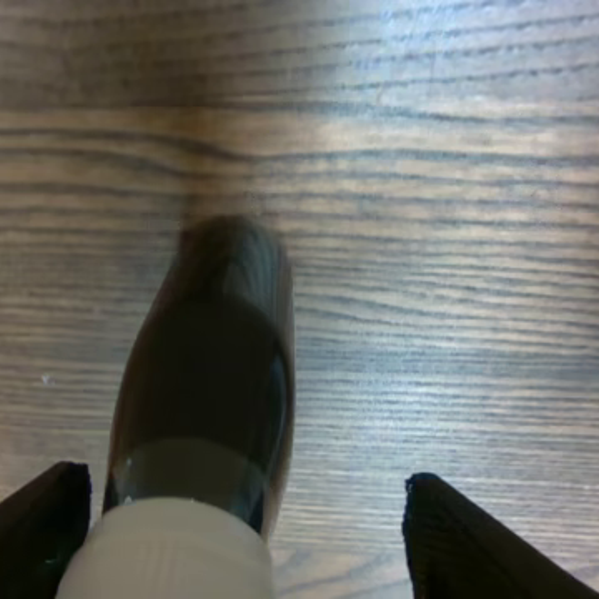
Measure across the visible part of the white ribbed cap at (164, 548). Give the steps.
Physical span ≈ 2.3 cm
Edges: (82, 548), (267, 548)
Span in pixels = 267 − 82 = 185 px
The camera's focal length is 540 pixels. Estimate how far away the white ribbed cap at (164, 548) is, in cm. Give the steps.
Distance from the camera = focal length × physical span ÷ span in pixels = 540 × 2.3 ÷ 185 = 6.7 cm
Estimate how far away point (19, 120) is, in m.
0.140
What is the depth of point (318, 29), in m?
0.126
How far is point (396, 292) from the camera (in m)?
0.155
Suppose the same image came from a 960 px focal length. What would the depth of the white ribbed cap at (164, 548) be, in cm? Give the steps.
Distance from the camera = focal length × physical span ÷ span in pixels = 960 × 2.3 ÷ 185 = 11.9 cm
